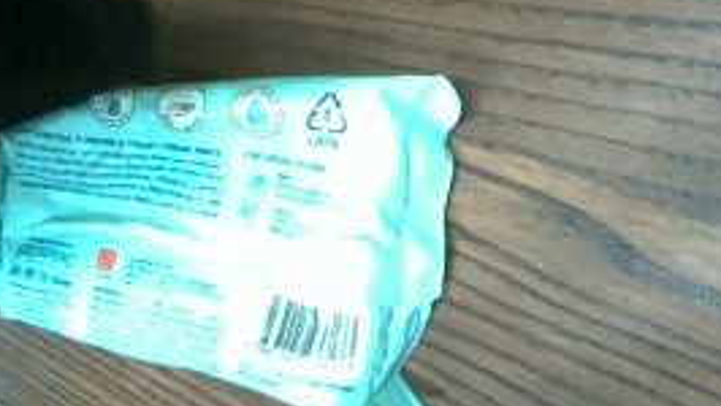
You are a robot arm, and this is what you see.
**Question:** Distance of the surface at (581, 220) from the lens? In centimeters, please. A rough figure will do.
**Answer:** 19 cm

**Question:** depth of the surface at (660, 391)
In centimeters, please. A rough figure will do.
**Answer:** 18 cm

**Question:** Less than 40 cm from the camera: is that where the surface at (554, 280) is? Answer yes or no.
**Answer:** yes

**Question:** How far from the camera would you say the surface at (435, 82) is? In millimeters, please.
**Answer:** 199 mm

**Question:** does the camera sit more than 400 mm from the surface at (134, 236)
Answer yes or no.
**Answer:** no

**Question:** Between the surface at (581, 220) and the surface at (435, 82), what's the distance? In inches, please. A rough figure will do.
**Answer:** 2 in

